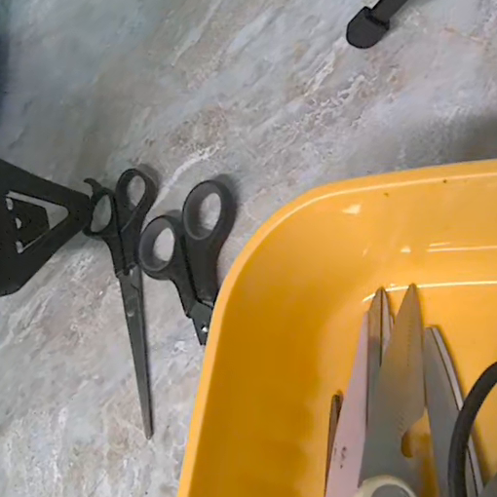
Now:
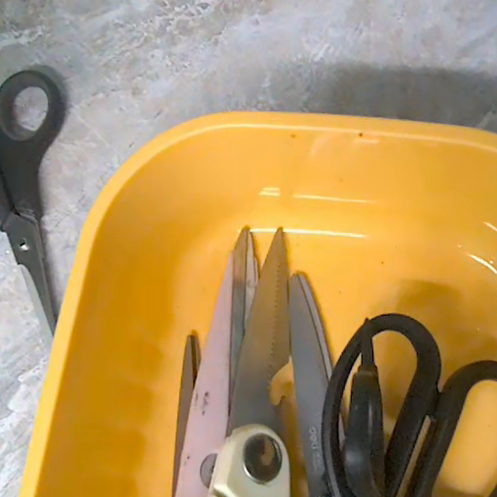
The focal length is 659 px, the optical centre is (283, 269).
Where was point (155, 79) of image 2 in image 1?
[306, 169]
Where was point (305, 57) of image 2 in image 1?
[436, 122]
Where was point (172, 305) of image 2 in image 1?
[318, 367]
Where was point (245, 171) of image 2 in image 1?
[363, 238]
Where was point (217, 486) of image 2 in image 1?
out of view
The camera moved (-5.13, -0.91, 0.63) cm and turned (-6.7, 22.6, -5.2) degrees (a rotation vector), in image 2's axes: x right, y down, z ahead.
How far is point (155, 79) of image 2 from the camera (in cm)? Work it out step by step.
In image 1: (306, 169)
Lens distortion: small, but non-square pixels can throw off triangulation
Depth by eye ≈ 29.7 cm
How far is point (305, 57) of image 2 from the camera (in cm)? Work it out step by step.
In image 1: (436, 122)
Lens distortion: small, but non-square pixels can throw off triangulation
Depth by eye ≈ 28.8 cm
